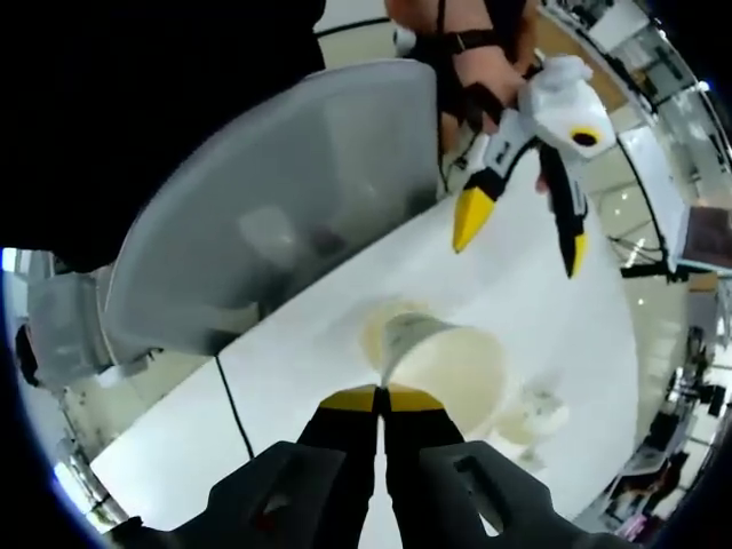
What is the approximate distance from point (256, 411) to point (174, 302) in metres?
0.181

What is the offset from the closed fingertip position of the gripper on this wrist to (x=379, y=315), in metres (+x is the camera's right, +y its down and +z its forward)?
(-0.010, -0.011, 0.159)

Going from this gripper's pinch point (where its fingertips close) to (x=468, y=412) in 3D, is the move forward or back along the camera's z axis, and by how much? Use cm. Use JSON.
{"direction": "back", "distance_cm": 2.1}

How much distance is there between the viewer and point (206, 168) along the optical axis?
0.504 feet

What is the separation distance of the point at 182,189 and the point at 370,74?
0.194 meters

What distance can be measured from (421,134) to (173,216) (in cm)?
27.4

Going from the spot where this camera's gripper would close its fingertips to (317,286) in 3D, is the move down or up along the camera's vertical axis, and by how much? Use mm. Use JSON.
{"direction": "up", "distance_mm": 45}

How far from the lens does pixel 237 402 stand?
0.877 ft

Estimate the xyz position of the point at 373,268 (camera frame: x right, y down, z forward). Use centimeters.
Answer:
(-0.6, -1.2, 28.9)

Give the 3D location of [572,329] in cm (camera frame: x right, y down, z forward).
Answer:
(32.7, 8.7, 30.6)

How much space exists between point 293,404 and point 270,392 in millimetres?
34

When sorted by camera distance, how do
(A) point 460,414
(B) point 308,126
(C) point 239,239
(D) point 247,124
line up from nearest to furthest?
(A) point 460,414, (D) point 247,124, (B) point 308,126, (C) point 239,239

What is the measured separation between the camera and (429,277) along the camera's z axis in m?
0.293

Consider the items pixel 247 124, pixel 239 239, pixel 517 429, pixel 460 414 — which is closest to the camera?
pixel 460 414

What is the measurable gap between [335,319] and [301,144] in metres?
0.196

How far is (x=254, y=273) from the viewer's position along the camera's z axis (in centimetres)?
27.2

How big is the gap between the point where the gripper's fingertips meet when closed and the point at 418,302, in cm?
16.9

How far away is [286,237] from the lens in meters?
0.264

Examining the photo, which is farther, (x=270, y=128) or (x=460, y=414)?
(x=270, y=128)

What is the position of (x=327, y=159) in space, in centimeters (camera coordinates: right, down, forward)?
(-5.0, -11.8, 21.7)

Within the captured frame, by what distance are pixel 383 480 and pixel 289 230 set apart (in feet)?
1.244

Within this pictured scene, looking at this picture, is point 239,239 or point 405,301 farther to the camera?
point 405,301

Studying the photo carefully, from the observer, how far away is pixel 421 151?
262 mm

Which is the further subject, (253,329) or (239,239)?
(253,329)

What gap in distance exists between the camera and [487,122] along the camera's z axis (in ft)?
0.521

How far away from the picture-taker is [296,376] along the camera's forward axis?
0.276m

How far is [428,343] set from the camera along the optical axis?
0.110 meters
